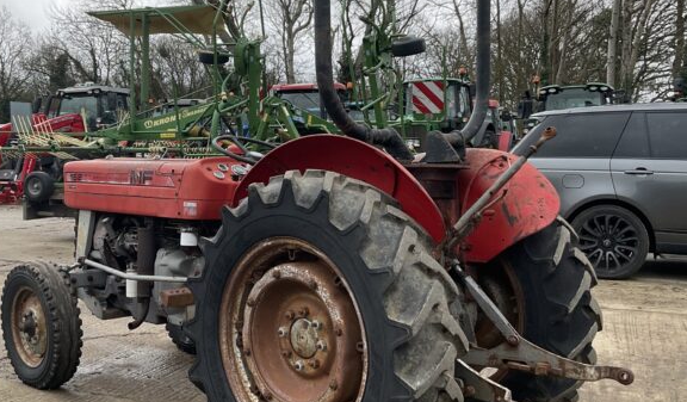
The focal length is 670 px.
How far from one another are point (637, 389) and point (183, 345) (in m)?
2.77

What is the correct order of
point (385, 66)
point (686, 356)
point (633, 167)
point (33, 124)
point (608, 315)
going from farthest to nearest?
point (33, 124) → point (385, 66) → point (633, 167) → point (608, 315) → point (686, 356)

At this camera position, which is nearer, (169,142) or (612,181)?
(612,181)

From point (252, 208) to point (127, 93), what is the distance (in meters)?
15.6

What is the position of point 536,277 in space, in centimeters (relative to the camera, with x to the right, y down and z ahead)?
(79, 31, 283)

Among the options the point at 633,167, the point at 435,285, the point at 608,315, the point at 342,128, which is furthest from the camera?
the point at 633,167

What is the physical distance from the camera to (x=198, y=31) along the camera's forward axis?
10225 millimetres

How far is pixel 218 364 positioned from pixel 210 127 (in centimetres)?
809

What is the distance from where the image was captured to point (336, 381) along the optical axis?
225 cm

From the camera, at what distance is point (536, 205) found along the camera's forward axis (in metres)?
2.85

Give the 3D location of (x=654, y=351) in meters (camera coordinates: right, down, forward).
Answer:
(2.11, 1.02, 4.74)

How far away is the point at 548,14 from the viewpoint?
21.5 m

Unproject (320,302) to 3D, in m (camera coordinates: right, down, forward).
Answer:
(-0.08, 0.36, 2.40)

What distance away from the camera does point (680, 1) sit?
20996 millimetres

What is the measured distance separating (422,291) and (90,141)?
1091 cm

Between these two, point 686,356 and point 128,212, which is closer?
point 128,212

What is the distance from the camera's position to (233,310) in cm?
257

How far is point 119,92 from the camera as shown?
16701 millimetres

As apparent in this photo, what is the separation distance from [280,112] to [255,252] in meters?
7.93

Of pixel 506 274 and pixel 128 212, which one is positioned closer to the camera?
pixel 506 274

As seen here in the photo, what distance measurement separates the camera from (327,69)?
8.17 ft

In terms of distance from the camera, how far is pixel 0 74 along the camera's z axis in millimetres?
40727

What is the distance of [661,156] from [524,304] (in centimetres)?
516
